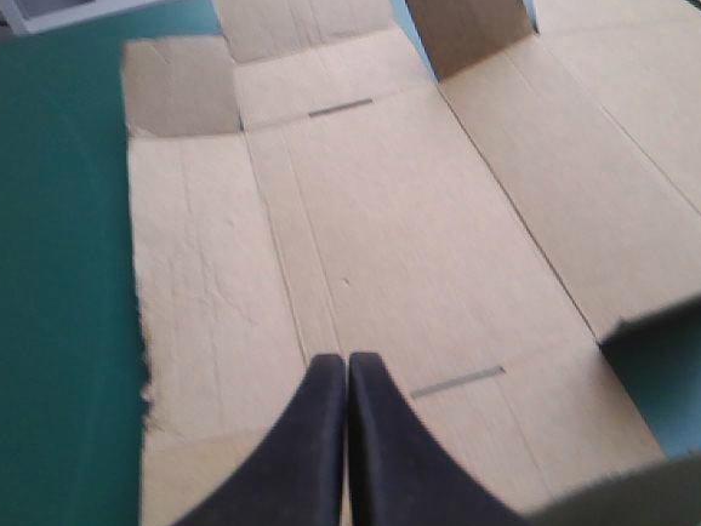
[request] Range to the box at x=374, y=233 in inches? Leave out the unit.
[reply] 17.5
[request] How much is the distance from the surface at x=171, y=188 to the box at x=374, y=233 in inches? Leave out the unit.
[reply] 7.0
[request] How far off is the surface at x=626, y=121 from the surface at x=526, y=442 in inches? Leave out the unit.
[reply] 11.1
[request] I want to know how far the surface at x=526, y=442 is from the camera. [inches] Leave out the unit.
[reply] 13.5
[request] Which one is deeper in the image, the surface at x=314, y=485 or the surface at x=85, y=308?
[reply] surface at x=85, y=308
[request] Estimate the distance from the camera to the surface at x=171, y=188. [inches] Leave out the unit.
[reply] 19.5
